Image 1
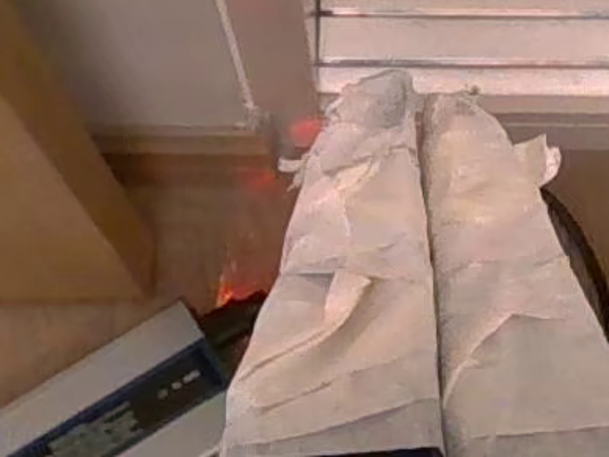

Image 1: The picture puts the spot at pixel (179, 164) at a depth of 71 cm.
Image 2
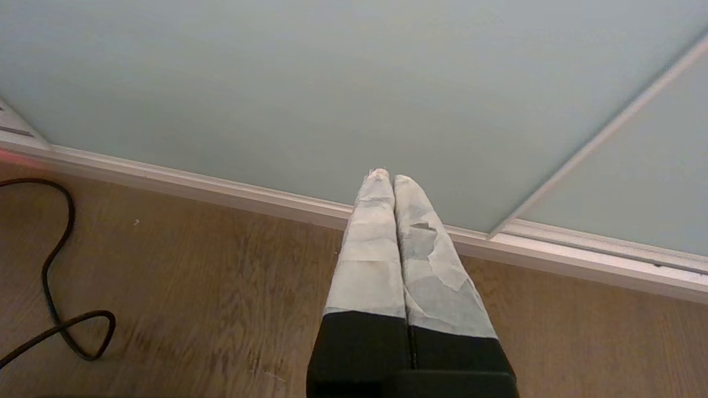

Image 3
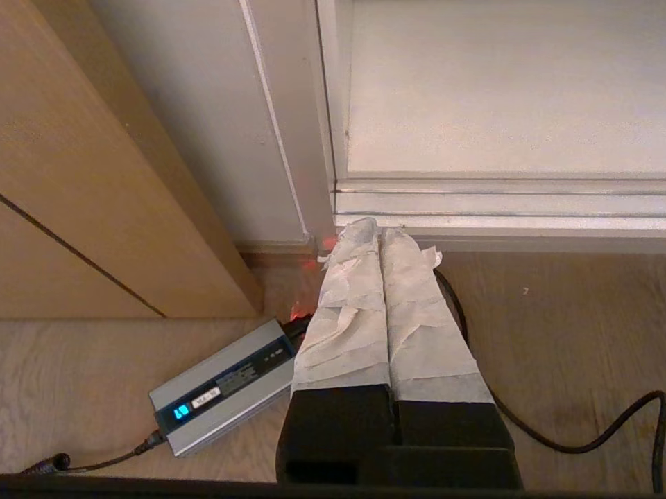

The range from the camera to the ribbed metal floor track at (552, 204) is 69 cm.
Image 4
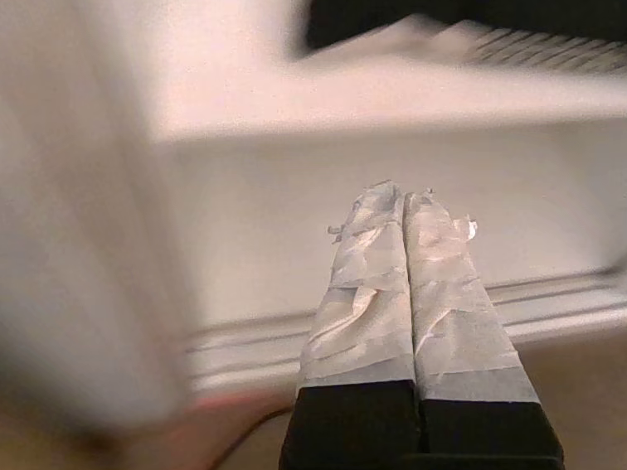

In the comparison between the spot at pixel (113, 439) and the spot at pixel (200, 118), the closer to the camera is the spot at pixel (200, 118).
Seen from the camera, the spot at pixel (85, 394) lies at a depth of 52 cm.
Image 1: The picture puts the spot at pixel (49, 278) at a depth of 62 cm.
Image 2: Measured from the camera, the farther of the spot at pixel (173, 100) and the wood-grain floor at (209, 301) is the wood-grain floor at (209, 301).
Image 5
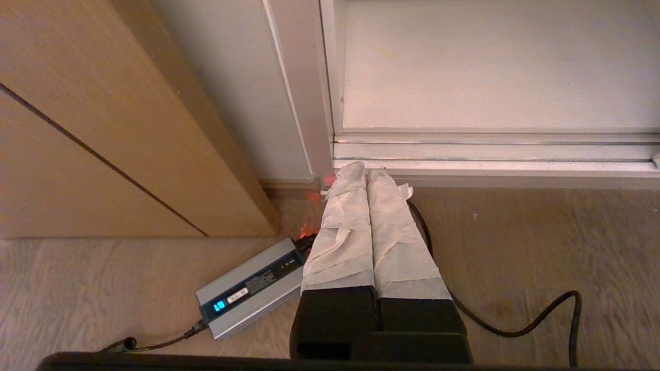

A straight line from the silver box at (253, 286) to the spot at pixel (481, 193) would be 51 cm long.
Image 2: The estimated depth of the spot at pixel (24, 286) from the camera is 63 cm.
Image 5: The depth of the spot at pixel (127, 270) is 67 cm.
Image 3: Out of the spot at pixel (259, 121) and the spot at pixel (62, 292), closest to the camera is the spot at pixel (259, 121).
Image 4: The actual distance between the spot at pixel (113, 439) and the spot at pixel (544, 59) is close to 64 cm.
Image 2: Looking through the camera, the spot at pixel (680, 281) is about 66 cm away.
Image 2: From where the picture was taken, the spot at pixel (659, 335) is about 69 cm away.
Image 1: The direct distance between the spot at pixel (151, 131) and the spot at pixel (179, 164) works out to 4 cm.
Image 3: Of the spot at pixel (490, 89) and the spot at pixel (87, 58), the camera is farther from the spot at pixel (490, 89).
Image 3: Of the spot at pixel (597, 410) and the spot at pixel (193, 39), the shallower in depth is the spot at pixel (193, 39).
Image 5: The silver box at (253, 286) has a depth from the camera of 60 cm.
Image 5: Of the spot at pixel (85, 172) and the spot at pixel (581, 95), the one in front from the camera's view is the spot at pixel (85, 172).
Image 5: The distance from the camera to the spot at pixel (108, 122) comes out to 33 cm.
